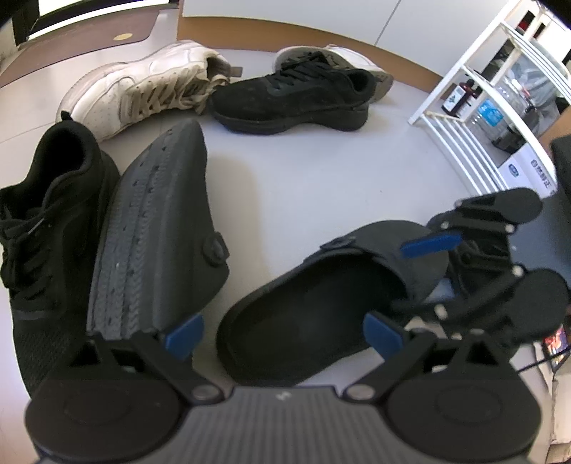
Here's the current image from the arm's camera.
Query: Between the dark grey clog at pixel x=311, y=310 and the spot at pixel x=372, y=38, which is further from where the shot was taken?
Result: the spot at pixel x=372, y=38
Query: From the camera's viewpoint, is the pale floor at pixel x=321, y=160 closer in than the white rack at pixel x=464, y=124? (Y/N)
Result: Y
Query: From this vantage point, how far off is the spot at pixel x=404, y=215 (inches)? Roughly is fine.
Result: 15 inches
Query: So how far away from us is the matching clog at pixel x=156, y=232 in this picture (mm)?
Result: 161 millimeters
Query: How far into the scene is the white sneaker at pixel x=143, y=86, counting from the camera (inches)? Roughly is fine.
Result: 10 inches
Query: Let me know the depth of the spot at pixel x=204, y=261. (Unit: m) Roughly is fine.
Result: 0.20 meters
